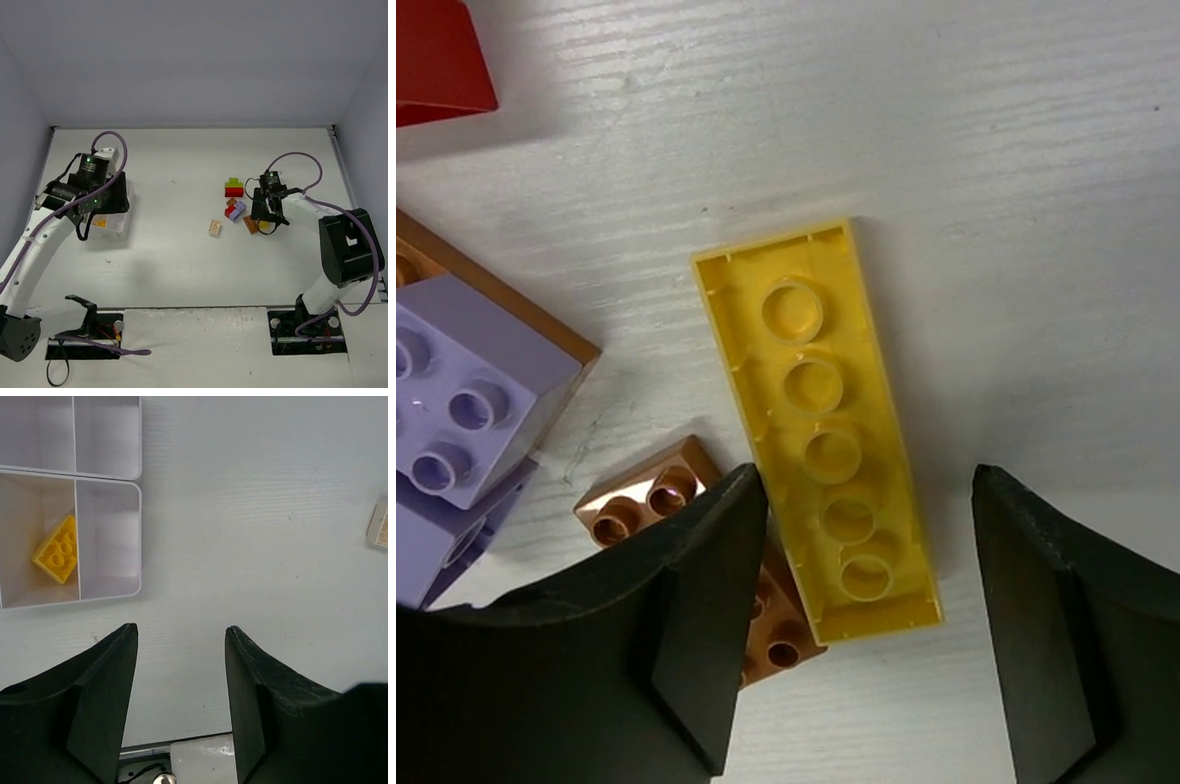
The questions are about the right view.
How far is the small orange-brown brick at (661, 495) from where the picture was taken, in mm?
143 millimeters
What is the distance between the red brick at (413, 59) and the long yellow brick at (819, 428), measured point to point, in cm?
9.3 centimeters
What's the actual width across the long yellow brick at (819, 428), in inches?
1.2 inches
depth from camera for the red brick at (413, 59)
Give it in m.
0.103 meters
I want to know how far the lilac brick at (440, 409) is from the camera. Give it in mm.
115 millimeters
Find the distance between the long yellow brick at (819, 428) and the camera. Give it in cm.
13.2 centimeters
